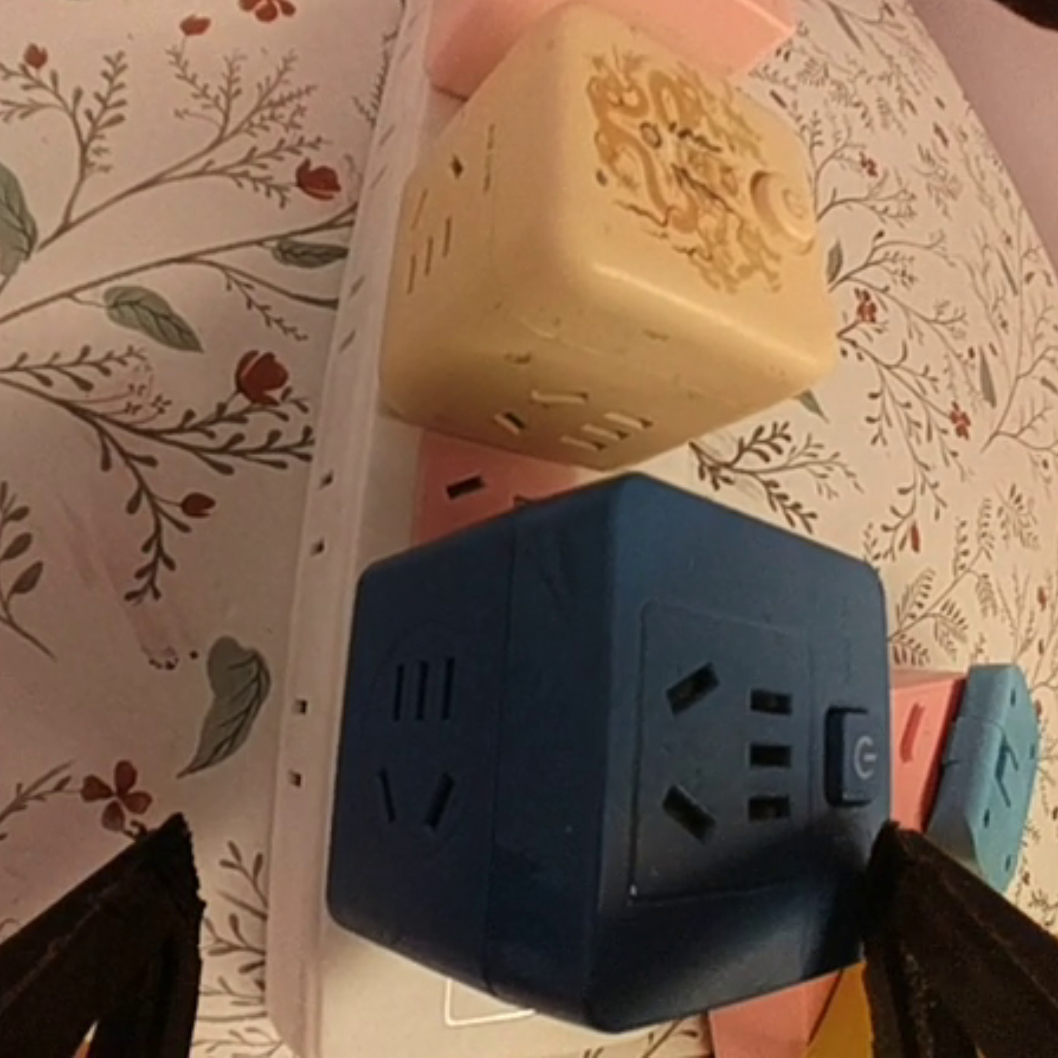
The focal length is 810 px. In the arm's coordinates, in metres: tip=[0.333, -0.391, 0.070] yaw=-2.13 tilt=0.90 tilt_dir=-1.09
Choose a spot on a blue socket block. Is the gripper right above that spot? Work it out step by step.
Blue socket block: at (611, 779)
Spot straight below the gripper: (530, 886)
Offset right in the image ~ -0.007 m (measured parallel to the ground, though from here the point appears right of the landing spot)
Offset up in the image ~ 0.015 m
Image right, in the arm's axes = (cos(yaw), sin(yaw)) = (cos(-2.13), sin(-2.13)) = (-0.531, -0.848)
Image up, in the arm's axes = (-sin(yaw), cos(yaw)) = (0.848, -0.531)
Move = offset right * image right + offset up * image up = -0.007 * (-0.531, -0.848) + 0.015 * (0.848, -0.531) = (0.016, -0.002) m
New position = tip + move = (0.333, -0.391) + (0.016, -0.002) = (0.349, -0.393) m
Distance to move = sqrt(0.016**2 + (-0.002)**2) = 0.016 m
Lined up (within 0.02 m)? 0.016 < 0.02, so yes
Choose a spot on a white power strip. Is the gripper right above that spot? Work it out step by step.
White power strip: at (342, 997)
Spot straight below the gripper: (530, 886)
Offset right in the image ~ -0.013 m
Offset up in the image ~ -0.027 m
Image right, in the arm's axes = (cos(yaw), sin(yaw)) = (cos(-2.13), sin(-2.13)) = (-0.531, -0.848)
Image up, in the arm's axes = (-sin(yaw), cos(yaw)) = (0.848, -0.531)
Move = offset right * image right + offset up * image up = -0.013 * (-0.531, -0.848) + (-0.027) * (0.848, -0.531) = (-0.016, 0.025) m
New position = tip + move = (0.333, -0.391) + (-0.016, 0.025) = (0.317, -0.366) m
Distance to move = sqrt((-0.016)**2 + 0.025**2) = 0.030 m
Lined up (within 0.02 m)? 0.030 >= 0.02, so no
